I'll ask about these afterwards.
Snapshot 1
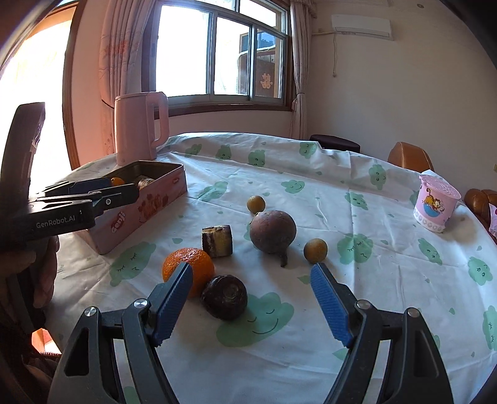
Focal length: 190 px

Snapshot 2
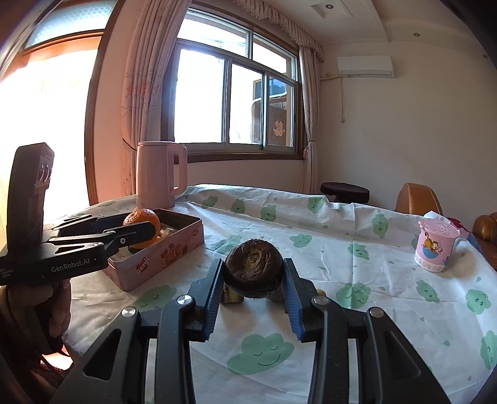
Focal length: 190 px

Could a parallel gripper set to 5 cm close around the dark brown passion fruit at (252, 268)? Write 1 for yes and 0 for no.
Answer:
1
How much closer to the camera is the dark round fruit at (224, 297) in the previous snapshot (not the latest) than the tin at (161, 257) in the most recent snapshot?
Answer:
13.8 cm
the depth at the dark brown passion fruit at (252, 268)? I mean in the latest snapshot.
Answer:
10.5 cm
